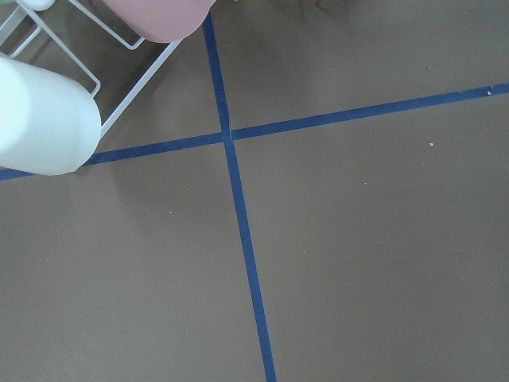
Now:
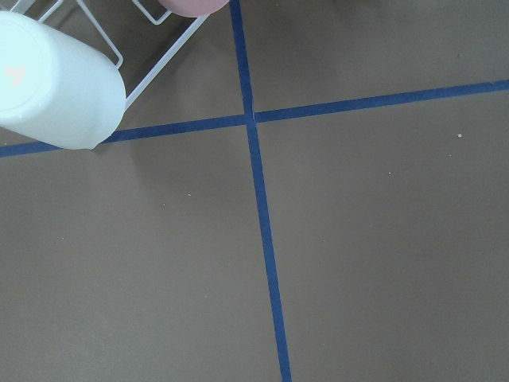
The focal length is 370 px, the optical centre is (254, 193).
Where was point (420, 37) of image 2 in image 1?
[388, 51]
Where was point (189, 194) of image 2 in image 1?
[171, 212]
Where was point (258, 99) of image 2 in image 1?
[234, 117]
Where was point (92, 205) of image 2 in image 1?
[75, 227]
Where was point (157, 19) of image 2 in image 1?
[132, 44]
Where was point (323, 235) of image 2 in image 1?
[303, 247]
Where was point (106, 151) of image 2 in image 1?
[87, 174]
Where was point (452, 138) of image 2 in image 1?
[424, 147]
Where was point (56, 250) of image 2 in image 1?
[42, 272]
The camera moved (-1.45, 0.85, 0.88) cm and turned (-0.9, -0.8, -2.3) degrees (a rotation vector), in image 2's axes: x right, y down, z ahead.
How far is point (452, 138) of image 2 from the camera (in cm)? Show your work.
In image 1: (424, 147)
Lens distortion: small
Without the rotation = (424, 147) rotated by (0.9, 0.8, 2.3) degrees = (432, 148)
Parallax in x = 432 - 452 = -20 px
Pixels from centre = 432 - 254 = 178 px
Depth = (focal length * move right - pixels from centre * move ahead) / parallax = (370 * (-1.45) - 178 * 0.88) / (-20) = (-536.5 - 156.64) / (-20) = -693.14 / (-20) = 34.7 cm
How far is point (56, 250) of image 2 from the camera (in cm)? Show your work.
In image 1: (42, 272)
Lens distortion: small
Without the rotation = (42, 272) rotated by (0.9, 0.8, 2.3) degrees = (47, 257)
Parallax in x = 47 - 56 = -9 px, too small to triangulate
Estimated depth ~ 34.8 cm
